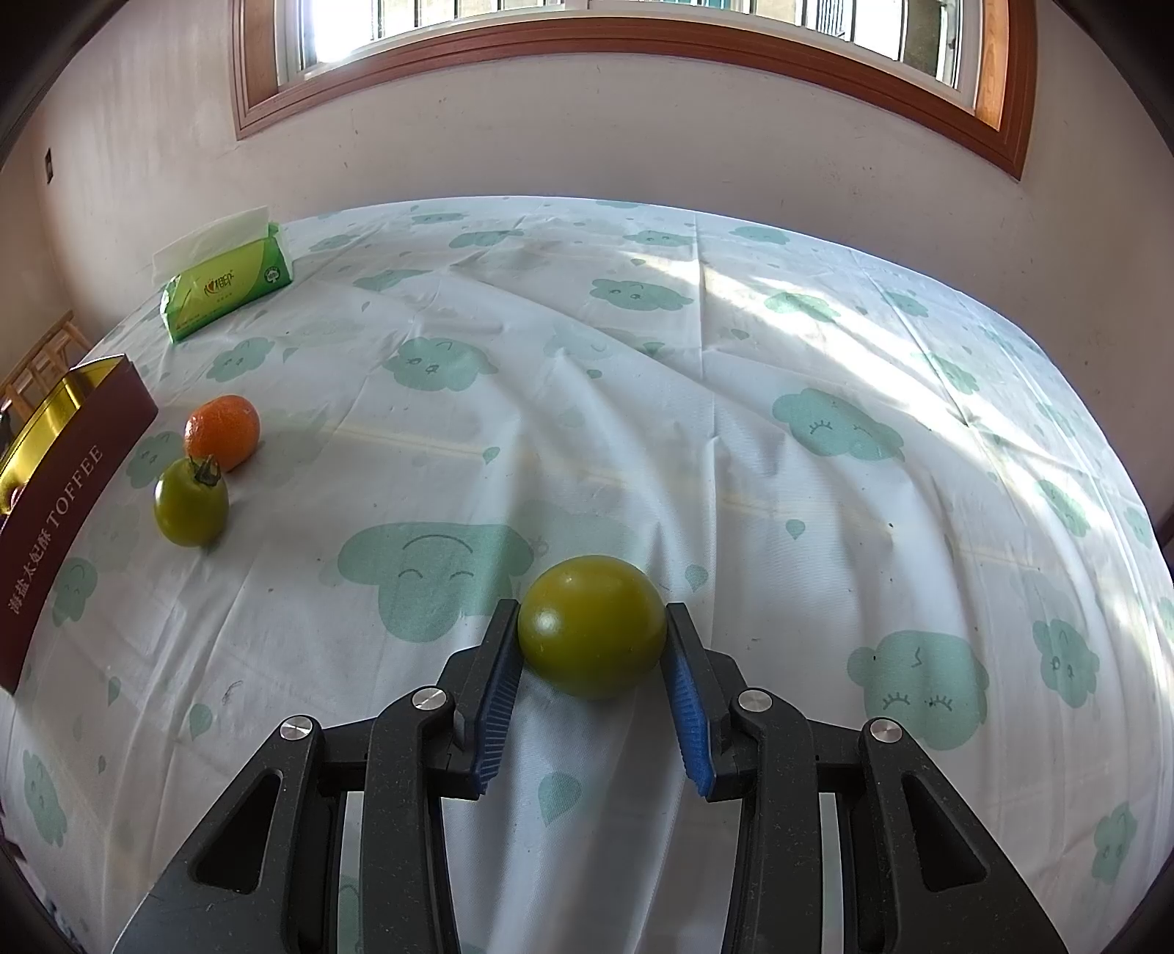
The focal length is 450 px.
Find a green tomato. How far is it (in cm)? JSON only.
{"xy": [593, 624], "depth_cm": 9.5}
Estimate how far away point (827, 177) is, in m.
0.49
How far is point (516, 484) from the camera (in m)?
0.16
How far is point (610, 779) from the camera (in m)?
0.10
